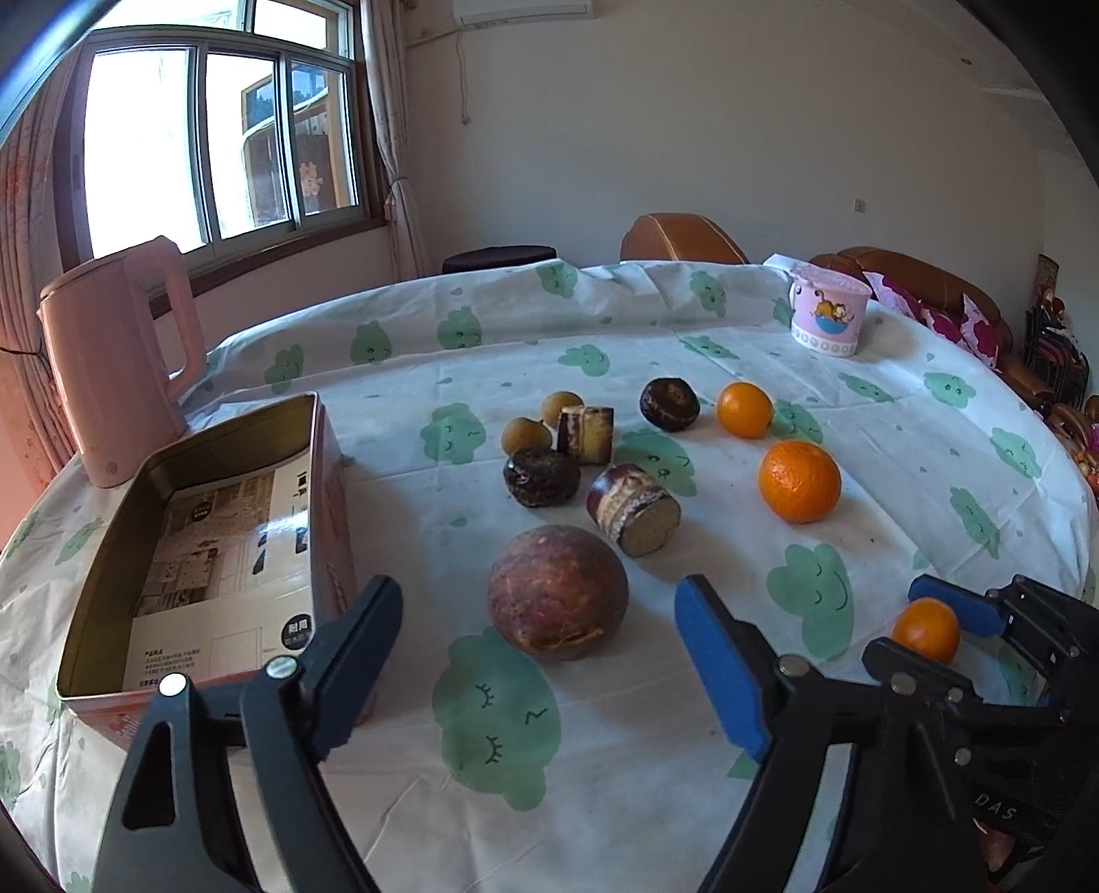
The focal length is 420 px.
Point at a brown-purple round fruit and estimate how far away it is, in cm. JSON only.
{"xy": [558, 590], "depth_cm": 12.3}
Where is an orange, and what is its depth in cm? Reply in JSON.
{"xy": [799, 475], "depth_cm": 17.4}
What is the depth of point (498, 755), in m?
0.114
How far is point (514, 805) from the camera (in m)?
0.100
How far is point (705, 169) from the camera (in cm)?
185.8
